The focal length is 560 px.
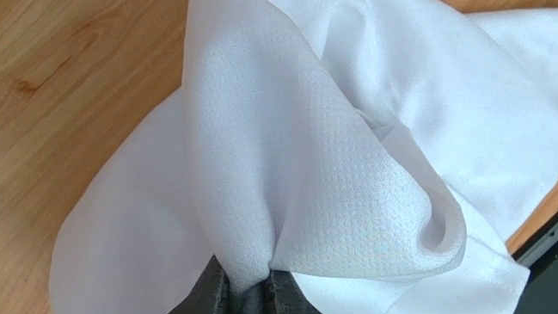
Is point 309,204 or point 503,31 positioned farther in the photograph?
point 503,31

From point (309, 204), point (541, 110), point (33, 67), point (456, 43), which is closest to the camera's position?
point (309, 204)

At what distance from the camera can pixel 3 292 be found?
0.24 meters

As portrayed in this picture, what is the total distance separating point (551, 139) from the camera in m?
0.30

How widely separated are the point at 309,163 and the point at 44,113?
0.15 m

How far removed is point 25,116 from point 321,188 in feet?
0.51

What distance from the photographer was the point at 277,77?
5.59 inches

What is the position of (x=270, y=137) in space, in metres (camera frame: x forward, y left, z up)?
(0.138, 0.002, 0.005)

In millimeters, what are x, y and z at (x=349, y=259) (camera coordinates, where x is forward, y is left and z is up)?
(132, -16, -24)

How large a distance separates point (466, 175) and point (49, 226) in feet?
0.68

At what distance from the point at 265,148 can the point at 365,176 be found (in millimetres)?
25

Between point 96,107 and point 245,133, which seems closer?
point 245,133

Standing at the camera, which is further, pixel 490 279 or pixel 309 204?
pixel 490 279

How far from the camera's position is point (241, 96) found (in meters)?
0.14

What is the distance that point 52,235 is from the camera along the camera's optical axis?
247 millimetres

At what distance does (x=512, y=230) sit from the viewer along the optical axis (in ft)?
1.03

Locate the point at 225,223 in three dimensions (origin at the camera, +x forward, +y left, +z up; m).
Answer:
(0.128, 0.012, -0.015)

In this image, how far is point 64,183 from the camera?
0.24m

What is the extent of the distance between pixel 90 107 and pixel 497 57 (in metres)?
0.19

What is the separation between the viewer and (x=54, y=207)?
0.24 meters

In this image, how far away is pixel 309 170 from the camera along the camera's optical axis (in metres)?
0.13

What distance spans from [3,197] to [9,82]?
5.0cm

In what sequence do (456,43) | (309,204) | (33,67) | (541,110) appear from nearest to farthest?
1. (309,204)
2. (33,67)
3. (456,43)
4. (541,110)
